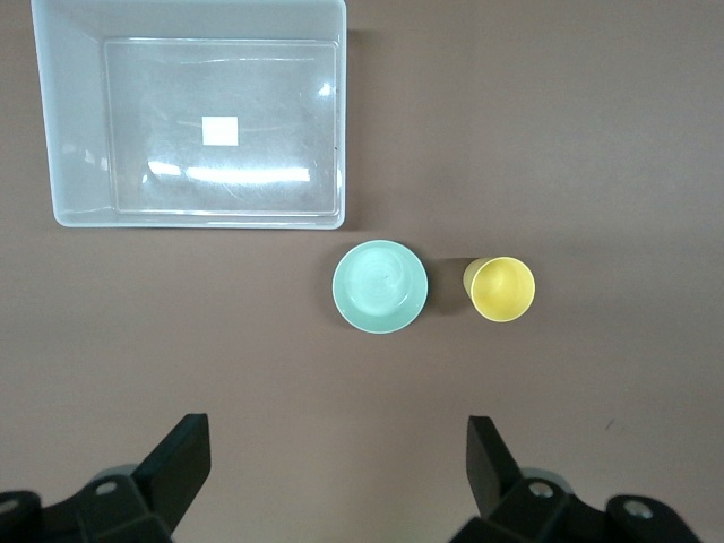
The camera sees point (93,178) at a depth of 54.0 centimetres.
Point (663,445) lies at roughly 63.4 centimetres from the camera.
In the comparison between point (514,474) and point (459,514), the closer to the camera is point (514,474).
